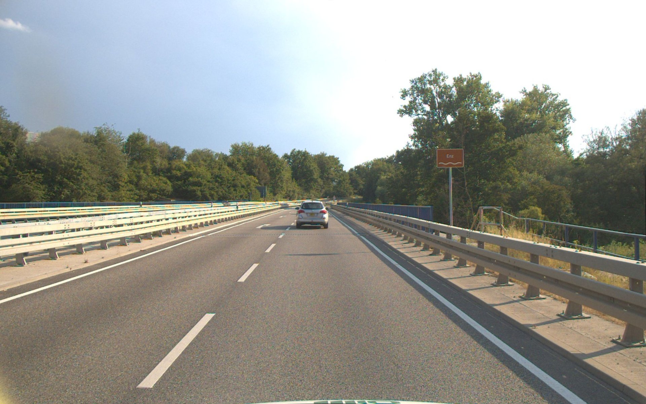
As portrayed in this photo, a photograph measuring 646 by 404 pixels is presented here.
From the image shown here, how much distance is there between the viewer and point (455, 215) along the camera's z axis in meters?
57.2

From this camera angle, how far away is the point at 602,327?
6234 millimetres

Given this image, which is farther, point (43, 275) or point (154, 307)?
point (43, 275)

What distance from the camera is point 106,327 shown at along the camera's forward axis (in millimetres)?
6509

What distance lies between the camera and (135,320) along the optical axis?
263 inches

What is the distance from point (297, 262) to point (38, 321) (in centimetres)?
733

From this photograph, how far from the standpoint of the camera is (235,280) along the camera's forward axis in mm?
10447

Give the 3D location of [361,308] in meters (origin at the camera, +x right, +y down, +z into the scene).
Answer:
(0.47, 1.48, 7.69)

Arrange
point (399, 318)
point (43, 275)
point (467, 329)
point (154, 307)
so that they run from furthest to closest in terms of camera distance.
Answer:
point (43, 275)
point (154, 307)
point (399, 318)
point (467, 329)

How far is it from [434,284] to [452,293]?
1073 millimetres

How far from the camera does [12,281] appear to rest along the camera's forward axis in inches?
370

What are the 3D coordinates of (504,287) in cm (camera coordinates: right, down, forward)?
(294, 141, 909)

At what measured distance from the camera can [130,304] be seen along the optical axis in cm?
789

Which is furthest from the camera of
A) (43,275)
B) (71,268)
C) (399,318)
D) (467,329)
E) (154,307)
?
(71,268)

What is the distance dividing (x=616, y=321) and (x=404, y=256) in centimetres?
880

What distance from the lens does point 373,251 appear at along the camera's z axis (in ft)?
54.0

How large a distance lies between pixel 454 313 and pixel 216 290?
397cm

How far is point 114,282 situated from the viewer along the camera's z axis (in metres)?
9.87

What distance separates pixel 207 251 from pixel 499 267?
9393 mm

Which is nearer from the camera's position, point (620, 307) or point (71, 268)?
point (620, 307)

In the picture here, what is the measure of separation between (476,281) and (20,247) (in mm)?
9279

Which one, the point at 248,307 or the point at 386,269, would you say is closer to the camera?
the point at 248,307

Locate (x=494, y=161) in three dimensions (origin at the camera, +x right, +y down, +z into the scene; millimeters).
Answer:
(19147, -4032, 62485)
